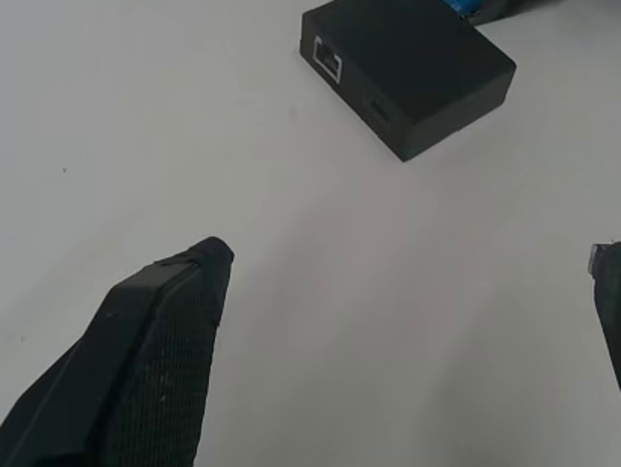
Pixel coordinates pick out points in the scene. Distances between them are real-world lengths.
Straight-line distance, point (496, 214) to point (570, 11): 9.8 cm.
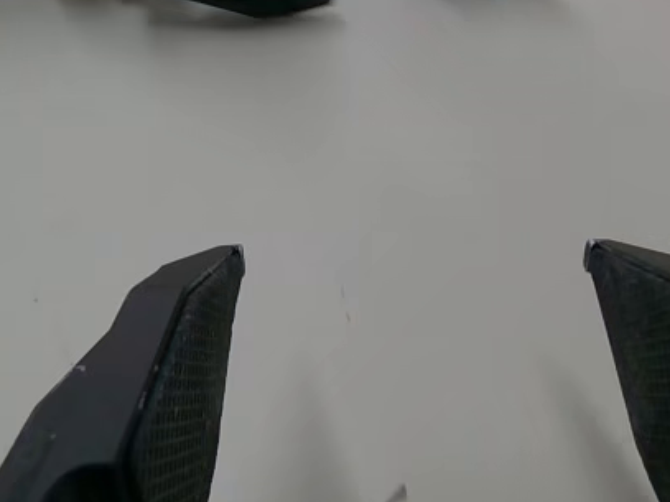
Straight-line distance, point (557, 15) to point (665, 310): 22.1 cm.
